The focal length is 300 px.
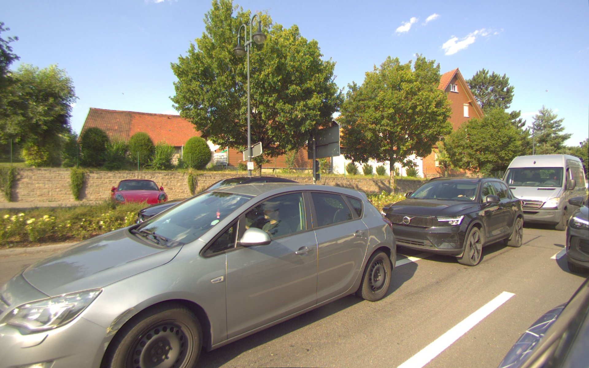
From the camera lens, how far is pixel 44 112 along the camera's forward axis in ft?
59.3

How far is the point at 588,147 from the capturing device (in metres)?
36.7

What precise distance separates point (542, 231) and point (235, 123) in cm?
1226

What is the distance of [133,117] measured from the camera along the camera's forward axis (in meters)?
40.1

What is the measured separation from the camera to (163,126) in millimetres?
40172

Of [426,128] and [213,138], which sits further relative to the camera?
[426,128]

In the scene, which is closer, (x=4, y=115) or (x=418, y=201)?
(x=418, y=201)

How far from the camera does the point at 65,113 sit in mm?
19728

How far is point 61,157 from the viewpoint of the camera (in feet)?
64.1

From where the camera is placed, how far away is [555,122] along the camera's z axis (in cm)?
4120

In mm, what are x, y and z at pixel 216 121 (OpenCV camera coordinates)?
(-3504, -2675, 14322)

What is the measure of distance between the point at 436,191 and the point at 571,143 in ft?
153

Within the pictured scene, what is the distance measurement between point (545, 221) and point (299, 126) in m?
8.93

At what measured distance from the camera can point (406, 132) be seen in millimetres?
18369

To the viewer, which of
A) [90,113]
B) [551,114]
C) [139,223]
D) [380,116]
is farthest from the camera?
[551,114]

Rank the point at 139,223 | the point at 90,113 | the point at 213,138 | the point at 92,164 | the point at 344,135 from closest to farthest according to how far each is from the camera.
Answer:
1. the point at 139,223
2. the point at 213,138
3. the point at 344,135
4. the point at 92,164
5. the point at 90,113

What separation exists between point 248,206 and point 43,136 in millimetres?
23159

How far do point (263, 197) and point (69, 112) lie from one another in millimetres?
24772

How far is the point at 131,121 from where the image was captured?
39.2 meters

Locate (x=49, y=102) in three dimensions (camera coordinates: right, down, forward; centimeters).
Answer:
(-1331, -414, 1682)

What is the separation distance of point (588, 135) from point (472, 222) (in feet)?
157

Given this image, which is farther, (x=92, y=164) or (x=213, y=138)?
(x=92, y=164)

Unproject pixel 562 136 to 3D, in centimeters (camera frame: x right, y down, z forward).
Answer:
(3495, -542, 3912)
